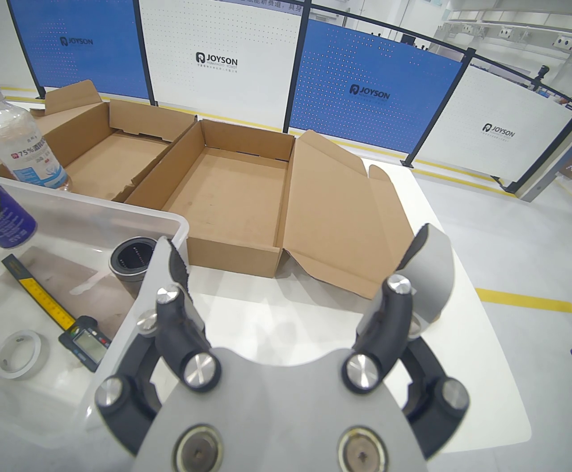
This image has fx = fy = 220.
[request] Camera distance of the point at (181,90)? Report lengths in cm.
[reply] roughly 219 cm
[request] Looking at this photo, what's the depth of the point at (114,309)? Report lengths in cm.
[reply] roughly 24 cm
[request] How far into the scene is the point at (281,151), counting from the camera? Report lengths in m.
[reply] roughly 0.50 m
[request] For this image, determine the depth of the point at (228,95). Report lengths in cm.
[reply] roughly 219 cm
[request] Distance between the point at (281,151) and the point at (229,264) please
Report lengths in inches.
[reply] roughly 12 in
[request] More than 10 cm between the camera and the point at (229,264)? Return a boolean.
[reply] true
